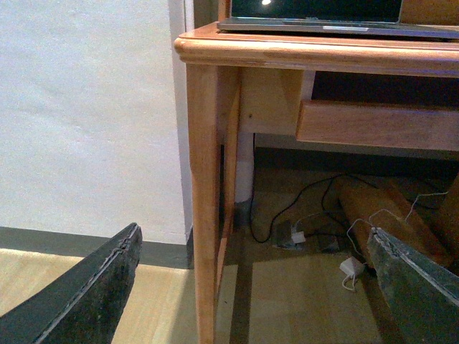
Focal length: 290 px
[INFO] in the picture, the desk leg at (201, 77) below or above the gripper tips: above
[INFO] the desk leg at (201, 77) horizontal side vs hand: left
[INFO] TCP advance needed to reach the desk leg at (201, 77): 10 inches
